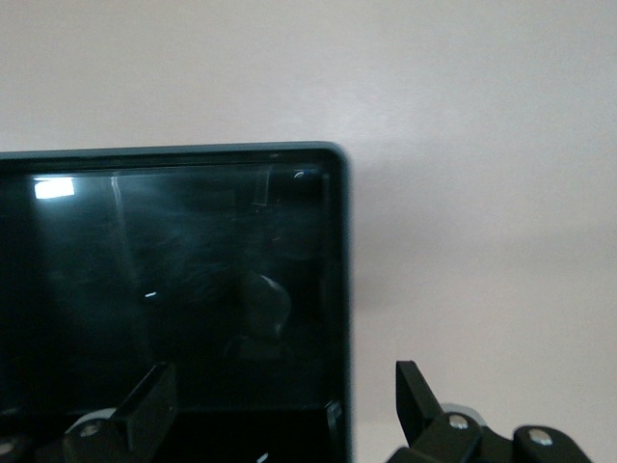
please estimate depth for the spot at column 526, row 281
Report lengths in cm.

31.6 centimeters

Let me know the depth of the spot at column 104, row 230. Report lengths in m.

0.311 meters

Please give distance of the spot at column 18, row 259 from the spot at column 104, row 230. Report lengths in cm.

8.0 centimeters

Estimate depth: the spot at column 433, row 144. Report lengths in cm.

29.5 centimeters

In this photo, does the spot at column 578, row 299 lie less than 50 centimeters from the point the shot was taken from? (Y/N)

Y

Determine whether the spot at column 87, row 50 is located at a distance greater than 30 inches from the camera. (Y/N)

N

